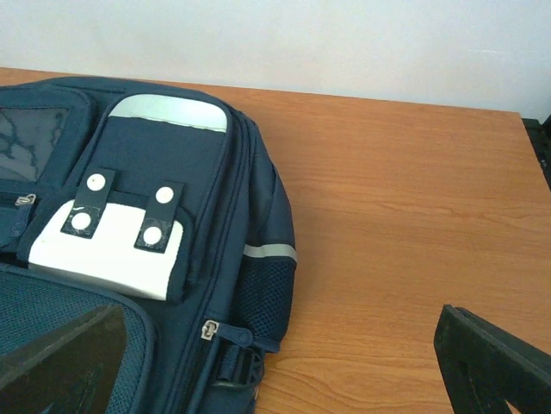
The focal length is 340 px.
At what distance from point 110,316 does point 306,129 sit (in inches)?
16.04

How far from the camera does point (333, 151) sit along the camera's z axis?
439 mm

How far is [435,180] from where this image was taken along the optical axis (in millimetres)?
405

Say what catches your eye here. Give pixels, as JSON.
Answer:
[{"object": "mesh side pocket", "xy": [263, 293]}, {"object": "clear window pocket", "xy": [30, 142]}]

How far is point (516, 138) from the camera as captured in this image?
44.8cm

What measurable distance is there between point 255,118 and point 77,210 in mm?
281

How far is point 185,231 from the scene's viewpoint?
0.256 m

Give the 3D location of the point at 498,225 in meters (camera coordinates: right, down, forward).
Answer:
(0.244, 0.021, 0.366)

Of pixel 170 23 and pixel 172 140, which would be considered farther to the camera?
pixel 170 23

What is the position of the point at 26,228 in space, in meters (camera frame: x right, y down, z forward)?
(-0.192, 0.017, 0.256)

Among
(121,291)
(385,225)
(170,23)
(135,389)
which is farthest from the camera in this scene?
(170,23)

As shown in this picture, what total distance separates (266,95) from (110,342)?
472mm

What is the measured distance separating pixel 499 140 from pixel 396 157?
149mm

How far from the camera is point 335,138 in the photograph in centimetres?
45.3

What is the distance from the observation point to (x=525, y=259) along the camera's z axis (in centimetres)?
34.1

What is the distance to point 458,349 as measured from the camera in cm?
8.3

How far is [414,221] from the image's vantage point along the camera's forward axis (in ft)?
1.219

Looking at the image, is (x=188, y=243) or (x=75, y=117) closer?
(x=188, y=243)
